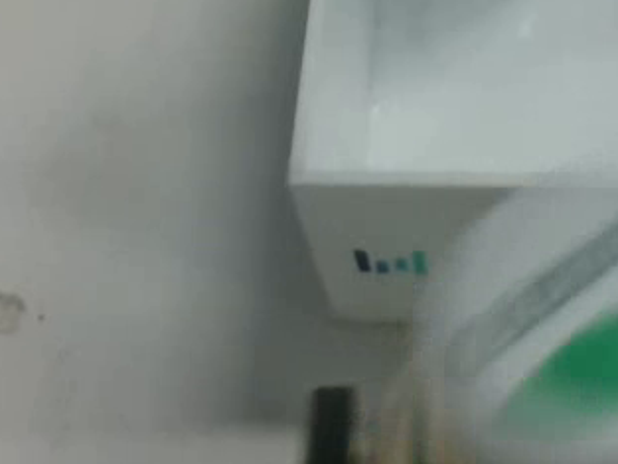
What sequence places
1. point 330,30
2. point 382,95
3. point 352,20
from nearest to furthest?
point 330,30 → point 352,20 → point 382,95

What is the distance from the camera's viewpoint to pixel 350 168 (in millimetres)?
325

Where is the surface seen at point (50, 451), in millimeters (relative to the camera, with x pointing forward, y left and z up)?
(328, 69, -59)

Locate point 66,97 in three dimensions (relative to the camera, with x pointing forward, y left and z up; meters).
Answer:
(0.379, 0.076, 0.042)

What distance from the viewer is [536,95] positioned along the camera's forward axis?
1.155 ft

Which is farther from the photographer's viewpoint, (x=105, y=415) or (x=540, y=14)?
(x=540, y=14)

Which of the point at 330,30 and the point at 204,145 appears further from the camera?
the point at 204,145

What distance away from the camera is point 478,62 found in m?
0.360

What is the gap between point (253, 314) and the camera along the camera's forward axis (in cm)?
33.7

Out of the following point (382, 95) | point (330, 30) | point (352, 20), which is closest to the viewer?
point (330, 30)

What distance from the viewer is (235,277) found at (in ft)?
1.124

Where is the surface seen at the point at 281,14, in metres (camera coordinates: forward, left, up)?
(0.381, 0.009, 0.069)

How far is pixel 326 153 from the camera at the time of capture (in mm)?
292

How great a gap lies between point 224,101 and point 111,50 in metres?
0.043

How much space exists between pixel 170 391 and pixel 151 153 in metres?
0.077

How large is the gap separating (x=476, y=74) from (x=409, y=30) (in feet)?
0.088

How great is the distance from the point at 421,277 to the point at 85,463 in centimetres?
10.4

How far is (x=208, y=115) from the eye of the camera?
0.368m

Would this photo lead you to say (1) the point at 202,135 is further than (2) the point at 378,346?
Yes

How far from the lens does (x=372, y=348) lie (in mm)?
326

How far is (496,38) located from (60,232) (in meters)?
0.144

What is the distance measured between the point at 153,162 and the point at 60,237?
0.115 ft

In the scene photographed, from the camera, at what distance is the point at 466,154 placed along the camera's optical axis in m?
0.347
